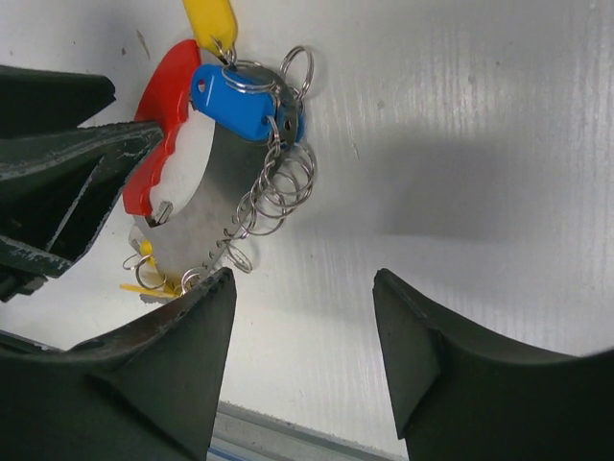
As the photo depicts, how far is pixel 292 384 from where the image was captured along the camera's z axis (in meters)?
0.227

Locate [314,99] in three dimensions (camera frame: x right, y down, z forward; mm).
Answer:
(2, -57, 160)

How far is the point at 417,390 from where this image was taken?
0.092m

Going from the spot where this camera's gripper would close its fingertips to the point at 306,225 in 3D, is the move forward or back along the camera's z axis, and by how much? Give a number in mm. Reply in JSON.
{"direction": "forward", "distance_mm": 34}

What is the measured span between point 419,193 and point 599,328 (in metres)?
0.083

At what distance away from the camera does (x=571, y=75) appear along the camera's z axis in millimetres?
118

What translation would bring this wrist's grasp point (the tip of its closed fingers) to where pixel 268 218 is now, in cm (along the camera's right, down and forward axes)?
(-1.9, -2.5, 4.4)

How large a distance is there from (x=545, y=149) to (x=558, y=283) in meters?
0.051

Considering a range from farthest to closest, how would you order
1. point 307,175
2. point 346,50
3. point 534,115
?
point 307,175 > point 346,50 > point 534,115

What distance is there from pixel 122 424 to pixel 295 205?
13.1 cm

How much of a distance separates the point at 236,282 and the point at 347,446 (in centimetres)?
12.1

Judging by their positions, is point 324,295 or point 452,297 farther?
point 324,295

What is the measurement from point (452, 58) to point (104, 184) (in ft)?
0.537

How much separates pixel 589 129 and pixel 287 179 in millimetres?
118

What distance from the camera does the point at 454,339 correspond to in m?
0.081

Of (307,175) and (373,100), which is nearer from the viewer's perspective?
(373,100)

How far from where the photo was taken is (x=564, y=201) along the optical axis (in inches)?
5.10

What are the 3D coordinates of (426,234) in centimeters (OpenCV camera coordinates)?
(5.0, 0.1, 15.7)

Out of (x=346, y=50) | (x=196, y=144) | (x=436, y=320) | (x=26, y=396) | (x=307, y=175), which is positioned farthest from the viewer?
(x=196, y=144)

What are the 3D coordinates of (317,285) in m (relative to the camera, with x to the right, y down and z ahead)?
(0.004, 0.027, 0.193)

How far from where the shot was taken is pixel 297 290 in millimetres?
200

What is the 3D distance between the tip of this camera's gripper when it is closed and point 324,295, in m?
0.047

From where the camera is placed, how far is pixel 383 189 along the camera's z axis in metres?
0.159

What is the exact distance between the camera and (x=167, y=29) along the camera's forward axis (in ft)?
0.602

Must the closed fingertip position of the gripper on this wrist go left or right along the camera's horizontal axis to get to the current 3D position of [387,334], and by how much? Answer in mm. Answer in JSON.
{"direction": "right", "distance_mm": 28}

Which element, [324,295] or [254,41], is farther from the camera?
[324,295]

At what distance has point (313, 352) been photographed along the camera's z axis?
0.210 metres
